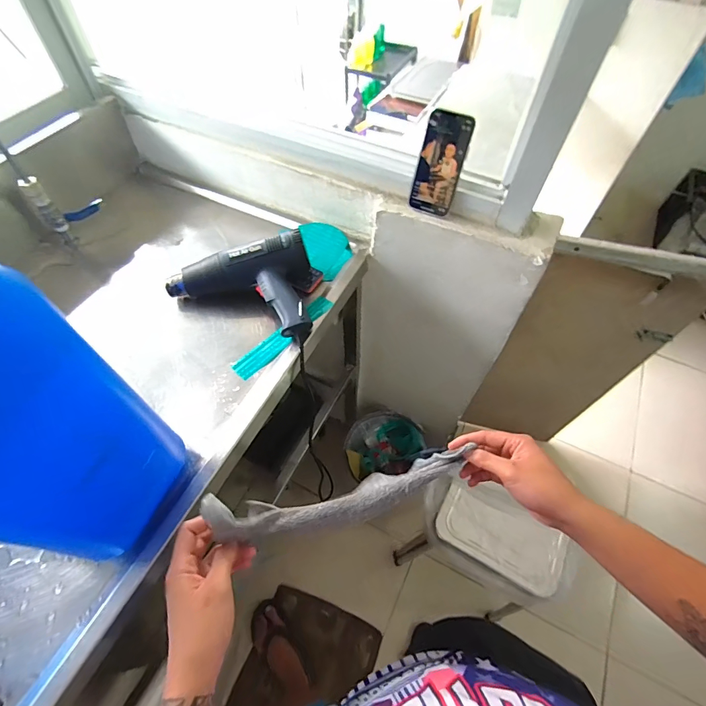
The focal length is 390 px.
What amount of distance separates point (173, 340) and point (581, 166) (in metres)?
1.262

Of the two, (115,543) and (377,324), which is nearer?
(115,543)

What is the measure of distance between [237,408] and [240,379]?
1.96 inches

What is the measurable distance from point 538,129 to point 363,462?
0.913 metres

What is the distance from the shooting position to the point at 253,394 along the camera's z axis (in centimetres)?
59.4

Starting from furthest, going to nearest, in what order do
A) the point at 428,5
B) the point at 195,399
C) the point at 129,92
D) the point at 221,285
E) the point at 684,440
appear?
the point at 428,5
the point at 684,440
the point at 129,92
the point at 221,285
the point at 195,399

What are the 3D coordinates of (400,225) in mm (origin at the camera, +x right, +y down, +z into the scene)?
(80, -216, 662)

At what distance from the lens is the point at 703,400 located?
4.635ft

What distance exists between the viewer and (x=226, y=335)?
657 mm

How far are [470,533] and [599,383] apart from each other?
550 mm

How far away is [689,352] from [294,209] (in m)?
1.562

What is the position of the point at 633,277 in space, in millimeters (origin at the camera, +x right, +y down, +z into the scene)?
(547, -147, 762)

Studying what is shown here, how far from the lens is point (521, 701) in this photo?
0.321 m

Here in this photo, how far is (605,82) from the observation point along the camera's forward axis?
1033 millimetres

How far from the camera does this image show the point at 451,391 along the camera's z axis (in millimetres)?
992

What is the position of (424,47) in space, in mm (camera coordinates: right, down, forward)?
(362, -1545, 1977)

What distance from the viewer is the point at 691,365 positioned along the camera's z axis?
57.11 inches

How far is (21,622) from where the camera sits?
439mm

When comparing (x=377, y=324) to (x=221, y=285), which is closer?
(x=221, y=285)

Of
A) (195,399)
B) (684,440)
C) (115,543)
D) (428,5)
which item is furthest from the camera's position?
(428,5)

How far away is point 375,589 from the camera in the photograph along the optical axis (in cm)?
116.6

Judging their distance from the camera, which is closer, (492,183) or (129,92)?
(492,183)

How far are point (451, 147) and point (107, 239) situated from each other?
69.7cm
